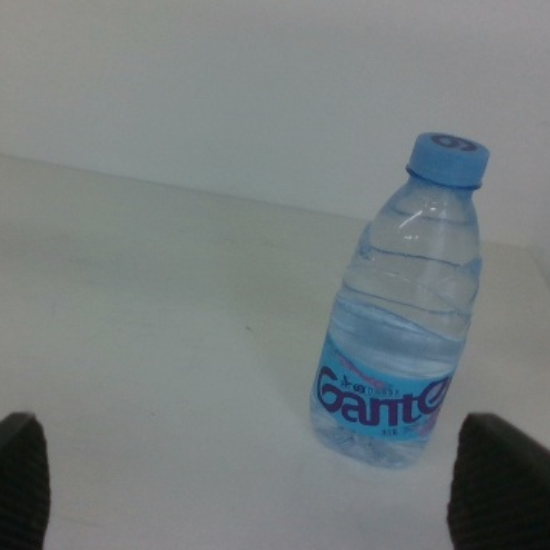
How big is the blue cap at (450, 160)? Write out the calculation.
Actual size ≈ 3.1 cm
Edges: (413, 148), (484, 172)
Size in pixels = √((484 − 413)² + (172 − 148)²) = 75 px
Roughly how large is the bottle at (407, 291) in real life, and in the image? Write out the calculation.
Actual size ≈ 16.3 cm
Edges: (360, 458), (452, 136)
Size in pixels = √((452 − 360)² + (458 − 136)²) = 335 px
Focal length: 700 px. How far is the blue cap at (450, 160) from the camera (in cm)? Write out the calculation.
Distance = focal length × actual size / size in pixels = 700 × 3.1 / 75 = 28.9 cm
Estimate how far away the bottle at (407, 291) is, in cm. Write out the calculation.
Distance = focal length × actual size / size in pixels = 700 × 16.3 / 335 = 34.1 cm
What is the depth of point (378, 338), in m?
0.323
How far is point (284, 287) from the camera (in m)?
0.511
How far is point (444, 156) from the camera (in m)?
0.290
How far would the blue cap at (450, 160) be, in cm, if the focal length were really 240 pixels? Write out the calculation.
Distance = focal length × actual size / size in pixels = 240 × 3.1 / 75 = 9.9 cm
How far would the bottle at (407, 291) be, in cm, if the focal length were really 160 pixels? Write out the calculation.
Distance = focal length × actual size / size in pixels = 160 × 16.3 / 335 = 7.8 cm
